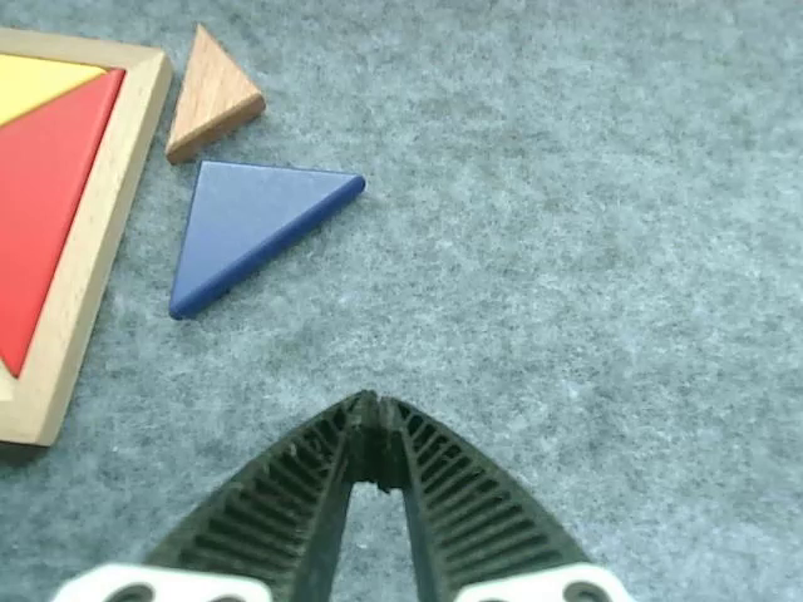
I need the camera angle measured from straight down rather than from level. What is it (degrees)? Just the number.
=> 19
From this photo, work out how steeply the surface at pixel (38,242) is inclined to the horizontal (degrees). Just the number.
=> 2
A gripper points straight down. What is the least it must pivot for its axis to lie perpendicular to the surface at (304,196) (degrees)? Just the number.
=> 2
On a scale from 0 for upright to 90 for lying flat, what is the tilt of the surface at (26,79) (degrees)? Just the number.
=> 89
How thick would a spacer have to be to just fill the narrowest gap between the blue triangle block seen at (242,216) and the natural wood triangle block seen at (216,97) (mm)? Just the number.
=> 9
